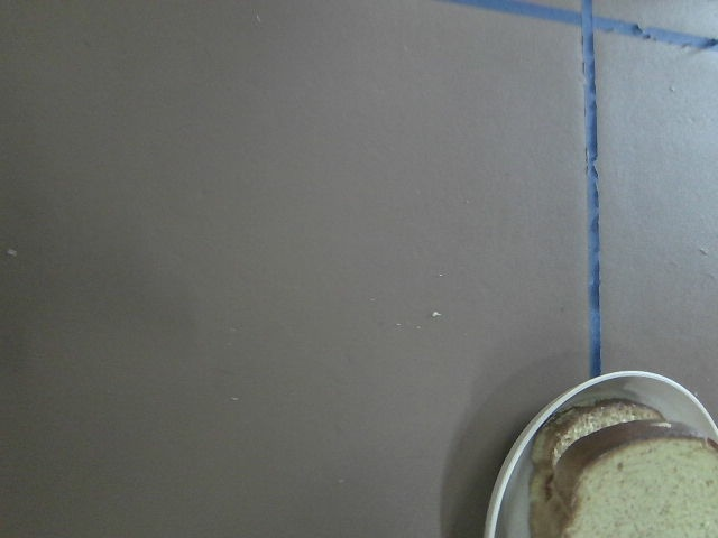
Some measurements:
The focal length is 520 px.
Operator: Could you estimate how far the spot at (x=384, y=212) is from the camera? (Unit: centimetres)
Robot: 31.1
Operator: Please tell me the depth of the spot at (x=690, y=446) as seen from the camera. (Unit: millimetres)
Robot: 284
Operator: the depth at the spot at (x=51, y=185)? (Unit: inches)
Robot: 9.9
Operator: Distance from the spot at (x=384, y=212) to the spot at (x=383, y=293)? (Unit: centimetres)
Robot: 4.8
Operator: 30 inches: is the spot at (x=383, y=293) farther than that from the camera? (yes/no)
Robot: no
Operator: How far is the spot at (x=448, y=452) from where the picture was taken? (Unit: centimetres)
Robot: 32.1
